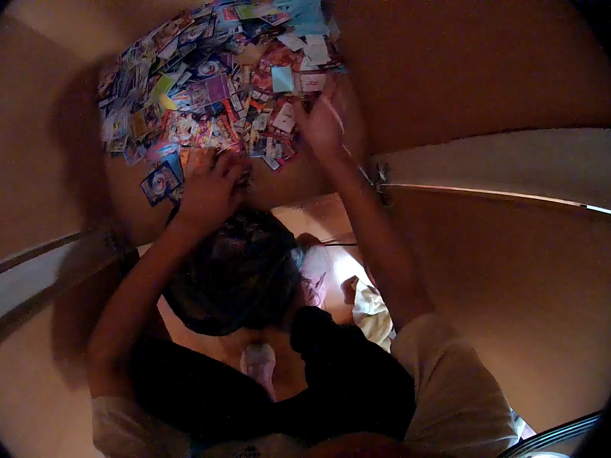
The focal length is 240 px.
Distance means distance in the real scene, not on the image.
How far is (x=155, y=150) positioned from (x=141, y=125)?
0.225 ft

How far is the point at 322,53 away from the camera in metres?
0.405

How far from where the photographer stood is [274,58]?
1.309 ft

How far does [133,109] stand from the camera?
1.165 feet

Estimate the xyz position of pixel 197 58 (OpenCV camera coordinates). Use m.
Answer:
(-0.219, -0.359, 0.356)

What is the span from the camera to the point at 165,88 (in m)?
0.353

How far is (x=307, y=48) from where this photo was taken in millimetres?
401

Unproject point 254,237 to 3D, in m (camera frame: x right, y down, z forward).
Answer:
(-0.101, 0.017, 0.463)

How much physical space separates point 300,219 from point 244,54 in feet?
1.388

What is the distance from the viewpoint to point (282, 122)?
0.428m

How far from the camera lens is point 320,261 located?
58.2cm

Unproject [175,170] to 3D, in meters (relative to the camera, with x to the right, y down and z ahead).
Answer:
(-0.258, -0.119, 0.410)

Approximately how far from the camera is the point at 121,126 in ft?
1.173

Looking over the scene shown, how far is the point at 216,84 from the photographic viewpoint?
0.385 metres
